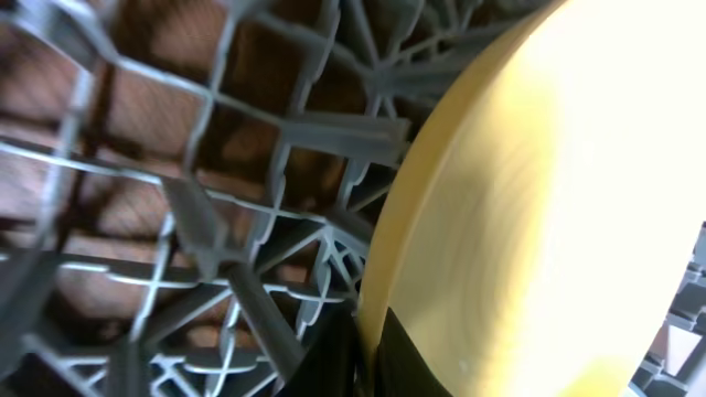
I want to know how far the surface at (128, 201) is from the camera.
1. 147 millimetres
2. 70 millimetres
1
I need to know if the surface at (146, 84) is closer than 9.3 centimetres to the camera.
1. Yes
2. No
2
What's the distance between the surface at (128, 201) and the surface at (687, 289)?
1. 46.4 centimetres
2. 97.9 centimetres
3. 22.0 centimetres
1
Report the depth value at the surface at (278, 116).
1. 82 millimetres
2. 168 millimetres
2
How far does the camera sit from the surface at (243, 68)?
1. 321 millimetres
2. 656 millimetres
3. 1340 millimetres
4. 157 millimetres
4
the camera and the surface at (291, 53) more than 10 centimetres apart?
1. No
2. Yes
2
